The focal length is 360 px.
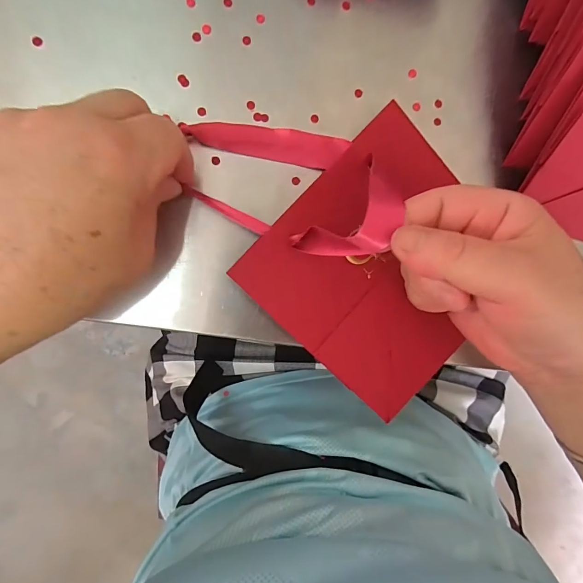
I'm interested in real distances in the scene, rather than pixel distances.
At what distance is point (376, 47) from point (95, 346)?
0.970m

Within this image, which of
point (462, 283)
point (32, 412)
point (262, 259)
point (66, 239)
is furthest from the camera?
point (32, 412)

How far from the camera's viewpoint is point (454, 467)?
28.5cm

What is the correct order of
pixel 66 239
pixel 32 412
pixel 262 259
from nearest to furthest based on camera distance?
pixel 66 239, pixel 262 259, pixel 32 412

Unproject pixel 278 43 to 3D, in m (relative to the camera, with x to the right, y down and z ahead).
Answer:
(-0.007, -0.146, 0.214)

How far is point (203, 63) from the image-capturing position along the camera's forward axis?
0.686 ft

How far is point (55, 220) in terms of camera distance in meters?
0.127

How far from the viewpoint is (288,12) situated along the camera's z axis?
8.44 inches

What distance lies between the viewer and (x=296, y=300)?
215mm

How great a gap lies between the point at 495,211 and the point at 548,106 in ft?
0.324

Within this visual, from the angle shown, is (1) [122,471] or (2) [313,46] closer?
(2) [313,46]

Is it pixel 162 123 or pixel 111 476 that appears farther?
pixel 111 476

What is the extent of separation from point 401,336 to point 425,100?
148 millimetres

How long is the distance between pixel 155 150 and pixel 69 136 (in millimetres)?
31

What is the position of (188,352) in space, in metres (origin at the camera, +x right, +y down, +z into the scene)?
(-0.110, 0.066, 0.389)

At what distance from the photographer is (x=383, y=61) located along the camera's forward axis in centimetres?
22.2

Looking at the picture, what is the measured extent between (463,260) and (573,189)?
0.432ft

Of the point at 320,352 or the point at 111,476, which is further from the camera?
the point at 111,476

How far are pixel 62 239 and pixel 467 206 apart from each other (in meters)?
0.169

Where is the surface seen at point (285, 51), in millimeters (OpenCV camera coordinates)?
(-3, -142, 214)

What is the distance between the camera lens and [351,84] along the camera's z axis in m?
0.220

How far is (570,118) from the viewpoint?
19.9 cm

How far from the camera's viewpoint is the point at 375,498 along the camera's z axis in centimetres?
23.5
